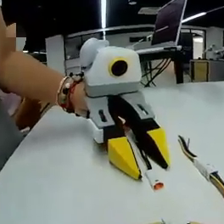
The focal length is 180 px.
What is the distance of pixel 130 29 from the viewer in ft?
19.61

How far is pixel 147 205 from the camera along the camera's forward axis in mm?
135

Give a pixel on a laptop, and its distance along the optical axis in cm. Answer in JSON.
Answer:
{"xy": [170, 19], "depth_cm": 69.1}

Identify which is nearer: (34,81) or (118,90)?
(118,90)

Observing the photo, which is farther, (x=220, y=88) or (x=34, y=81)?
(x=220, y=88)

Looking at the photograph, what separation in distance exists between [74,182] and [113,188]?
0.05m

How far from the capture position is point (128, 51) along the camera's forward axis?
0.23 metres

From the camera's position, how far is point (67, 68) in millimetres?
6158

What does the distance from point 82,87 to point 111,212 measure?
0.20 meters

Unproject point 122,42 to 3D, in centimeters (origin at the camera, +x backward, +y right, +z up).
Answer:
(-613.4, 22.9, 247.0)

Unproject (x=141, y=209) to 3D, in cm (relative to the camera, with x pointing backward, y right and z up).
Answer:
(-13.3, 2.1, -8.0)

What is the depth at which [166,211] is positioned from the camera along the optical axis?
0.407 feet

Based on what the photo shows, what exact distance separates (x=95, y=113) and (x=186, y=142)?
12.8 centimetres

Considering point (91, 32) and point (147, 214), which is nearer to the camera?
point (147, 214)

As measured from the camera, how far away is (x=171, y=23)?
663 mm

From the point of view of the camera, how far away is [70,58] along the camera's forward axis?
20.128ft

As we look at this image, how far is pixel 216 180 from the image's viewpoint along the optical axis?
134 millimetres

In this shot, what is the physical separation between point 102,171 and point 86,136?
0.12 metres
